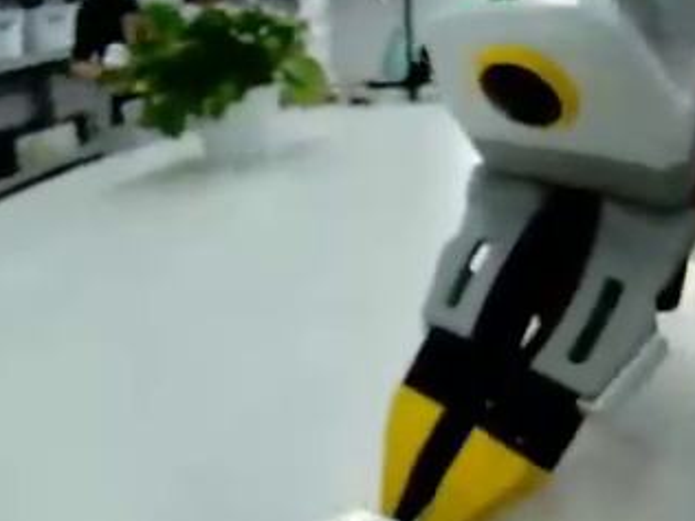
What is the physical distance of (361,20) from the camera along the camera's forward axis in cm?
455.5

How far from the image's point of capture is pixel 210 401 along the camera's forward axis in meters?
0.209

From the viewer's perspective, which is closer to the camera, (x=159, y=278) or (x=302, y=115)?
(x=159, y=278)

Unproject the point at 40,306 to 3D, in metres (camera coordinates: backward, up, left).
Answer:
(-0.321, -0.028, 0.249)

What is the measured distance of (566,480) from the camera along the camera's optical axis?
0.152 meters

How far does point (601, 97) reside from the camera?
0.096 metres

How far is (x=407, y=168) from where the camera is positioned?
2.136 ft

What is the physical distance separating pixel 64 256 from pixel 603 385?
485 mm

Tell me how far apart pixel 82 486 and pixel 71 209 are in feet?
1.913

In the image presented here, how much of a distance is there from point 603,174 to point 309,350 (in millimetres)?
173

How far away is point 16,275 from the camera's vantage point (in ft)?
1.298

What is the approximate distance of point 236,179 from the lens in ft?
2.124

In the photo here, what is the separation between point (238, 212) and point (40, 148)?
6.710ft

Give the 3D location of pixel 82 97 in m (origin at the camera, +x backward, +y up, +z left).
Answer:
(-2.362, 1.035, 1.555)

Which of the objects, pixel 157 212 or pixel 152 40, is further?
pixel 152 40

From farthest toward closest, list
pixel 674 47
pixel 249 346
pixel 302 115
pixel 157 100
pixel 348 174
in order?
pixel 302 115, pixel 157 100, pixel 348 174, pixel 249 346, pixel 674 47

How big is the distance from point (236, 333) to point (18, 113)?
263.6cm

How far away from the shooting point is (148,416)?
0.199 m

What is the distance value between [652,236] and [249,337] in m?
0.211

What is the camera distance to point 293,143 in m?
0.911

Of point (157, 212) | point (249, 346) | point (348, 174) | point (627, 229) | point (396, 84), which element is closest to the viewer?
point (627, 229)

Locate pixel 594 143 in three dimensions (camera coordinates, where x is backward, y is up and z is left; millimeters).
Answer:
(-109, 33, -64)

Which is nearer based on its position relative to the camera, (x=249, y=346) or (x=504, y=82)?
(x=504, y=82)
